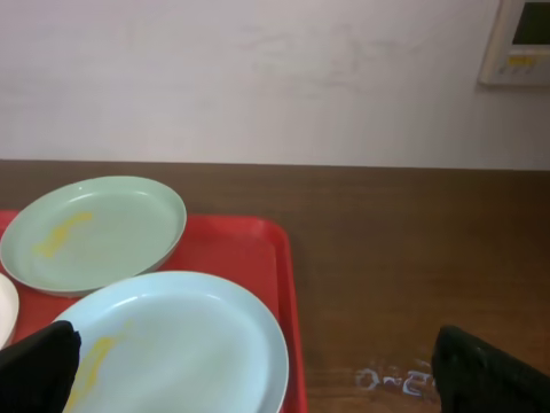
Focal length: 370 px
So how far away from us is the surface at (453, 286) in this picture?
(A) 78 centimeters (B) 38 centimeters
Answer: (B)
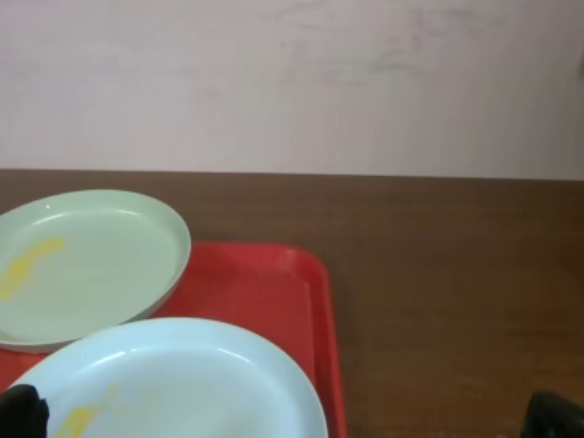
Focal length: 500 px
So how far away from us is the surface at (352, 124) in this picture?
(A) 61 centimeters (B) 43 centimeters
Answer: (A)
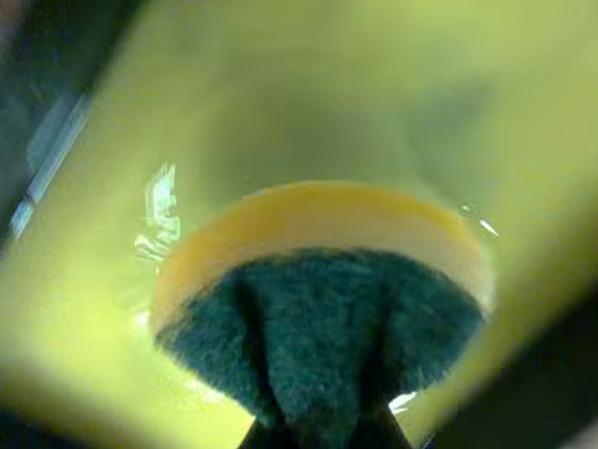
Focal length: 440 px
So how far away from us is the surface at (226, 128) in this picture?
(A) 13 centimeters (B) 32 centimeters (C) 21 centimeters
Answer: (A)
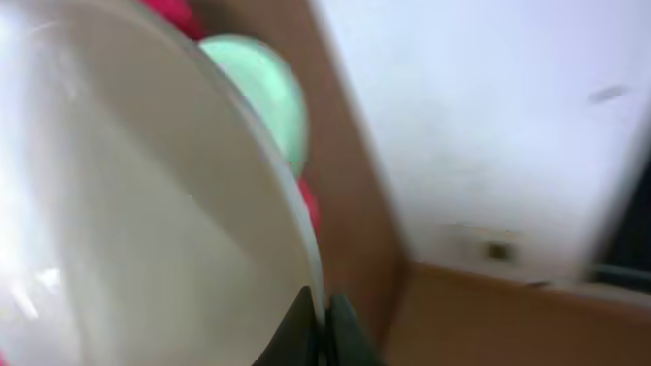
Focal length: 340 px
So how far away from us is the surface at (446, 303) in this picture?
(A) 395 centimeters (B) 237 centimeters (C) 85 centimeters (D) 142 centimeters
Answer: (C)
